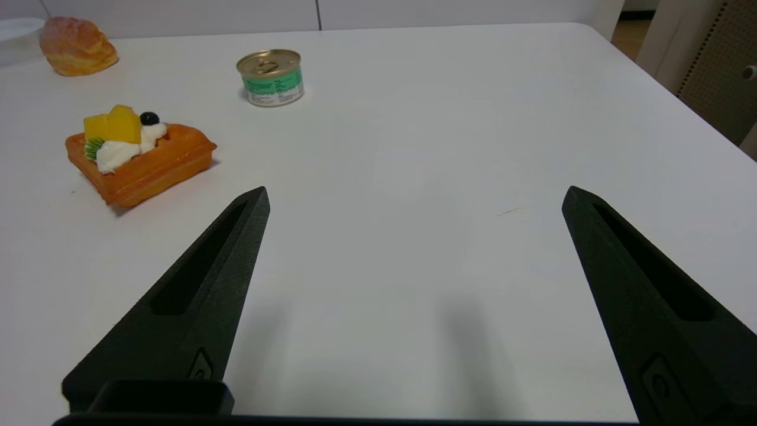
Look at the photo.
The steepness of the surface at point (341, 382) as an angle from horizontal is 0 degrees.
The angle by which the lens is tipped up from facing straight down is 47 degrees.
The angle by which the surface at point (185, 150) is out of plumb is 36 degrees.
